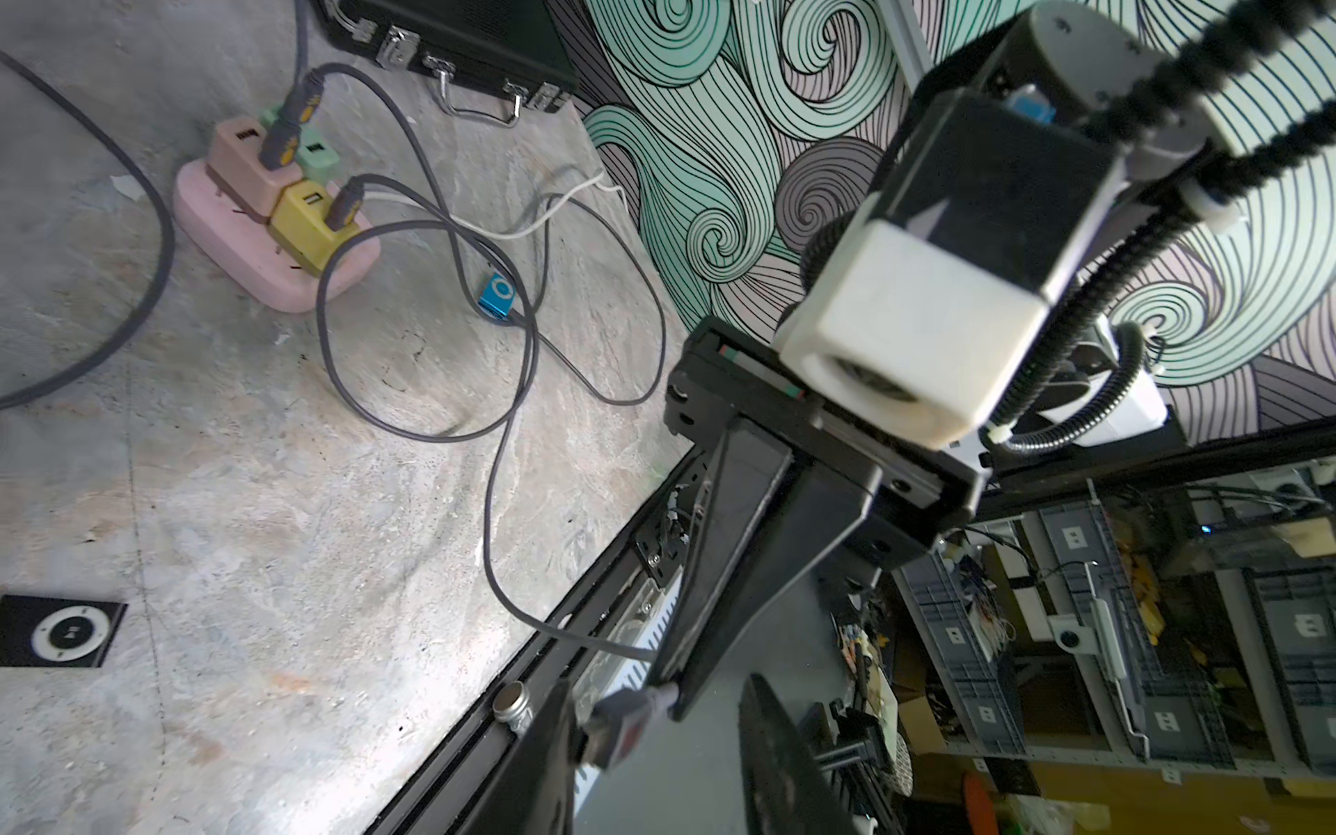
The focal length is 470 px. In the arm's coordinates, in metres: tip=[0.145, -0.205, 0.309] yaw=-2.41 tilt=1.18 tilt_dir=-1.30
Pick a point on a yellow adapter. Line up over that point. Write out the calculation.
Yellow adapter: at (299, 227)
Going straight down, the gripper lands at: (283, 703)
Gap right in the image ~ -0.088 m (as if seen from straight overhead; perspective puts the point's pixel right of the landing spot)
Gap up in the image ~ 0.252 m
Image right, in the arm's axes = (cos(yaw), sin(yaw)) = (cos(-2.41), sin(-2.41)) = (-0.744, -0.668)
Image up, in the arm's axes = (-sin(yaw), cos(yaw)) = (0.668, -0.744)
Move = gap right * image right + gap up * image up = -0.088 * (-0.744, -0.668) + 0.252 * (0.668, -0.744) = (0.234, -0.129) m
Target = tip + move = (0.145, -0.205) + (0.234, -0.129) = (0.379, -0.334) m
Length of the move = sqrt(0.234**2 + (-0.129)**2) = 0.267 m
Lined up already (within 0.02 m)? 0.267 >= 0.02, so no
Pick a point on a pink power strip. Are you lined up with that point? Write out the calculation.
Pink power strip: at (229, 236)
Going straight down, the gripper lands at: (283, 703)
Gap right in the image ~ -0.117 m
Gap up in the image ~ 0.247 m
Image right, in the arm's axes = (cos(yaw), sin(yaw)) = (cos(-2.41), sin(-2.41)) = (-0.744, -0.668)
Image up, in the arm's axes = (-sin(yaw), cos(yaw)) = (0.668, -0.744)
Move = gap right * image right + gap up * image up = -0.117 * (-0.744, -0.668) + 0.247 * (0.668, -0.744) = (0.252, -0.106) m
Target = tip + move = (0.145, -0.205) + (0.252, -0.106) = (0.397, -0.311) m
Length of the move = sqrt(0.252**2 + (-0.106)**2) = 0.273 m
Lined up (within 0.02 m)? 0.273 >= 0.02, so no
